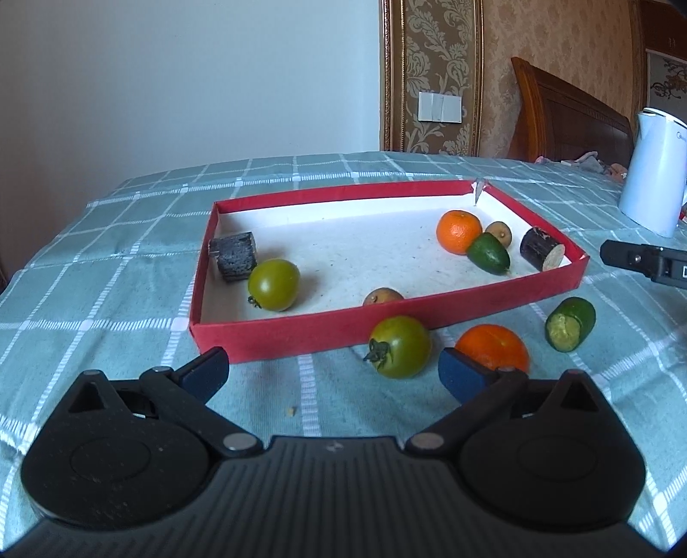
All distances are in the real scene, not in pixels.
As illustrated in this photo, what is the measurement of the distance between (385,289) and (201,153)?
74.6 cm

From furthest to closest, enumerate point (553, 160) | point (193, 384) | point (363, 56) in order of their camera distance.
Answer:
1. point (553, 160)
2. point (363, 56)
3. point (193, 384)

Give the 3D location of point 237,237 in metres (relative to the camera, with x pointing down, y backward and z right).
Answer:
(-0.026, -0.234, -0.073)

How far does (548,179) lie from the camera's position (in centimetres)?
55.2

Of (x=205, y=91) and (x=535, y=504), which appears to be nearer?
(x=535, y=504)

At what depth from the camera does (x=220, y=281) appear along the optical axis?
0.789ft

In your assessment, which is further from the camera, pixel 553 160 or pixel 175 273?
pixel 553 160

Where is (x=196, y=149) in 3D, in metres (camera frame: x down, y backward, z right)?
(-0.319, -0.741, -0.358)

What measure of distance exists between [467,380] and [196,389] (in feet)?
0.326

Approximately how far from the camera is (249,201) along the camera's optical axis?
0.318 meters

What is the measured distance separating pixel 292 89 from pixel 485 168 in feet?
1.740

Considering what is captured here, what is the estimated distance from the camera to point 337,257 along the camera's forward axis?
0.275 m

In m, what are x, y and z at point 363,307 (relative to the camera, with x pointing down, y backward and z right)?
(0.020, -0.171, 0.016)

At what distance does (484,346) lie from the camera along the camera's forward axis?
14.7 centimetres

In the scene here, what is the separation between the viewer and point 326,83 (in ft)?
2.544

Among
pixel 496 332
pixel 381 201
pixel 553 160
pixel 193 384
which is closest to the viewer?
pixel 193 384

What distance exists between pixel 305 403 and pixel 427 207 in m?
0.279

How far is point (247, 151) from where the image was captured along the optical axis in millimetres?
797

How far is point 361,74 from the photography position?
793 mm

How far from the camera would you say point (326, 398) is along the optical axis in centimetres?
16.0

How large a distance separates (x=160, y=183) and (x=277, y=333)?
1.626 ft

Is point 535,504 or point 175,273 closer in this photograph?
point 535,504

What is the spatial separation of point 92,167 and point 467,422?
93.2 cm
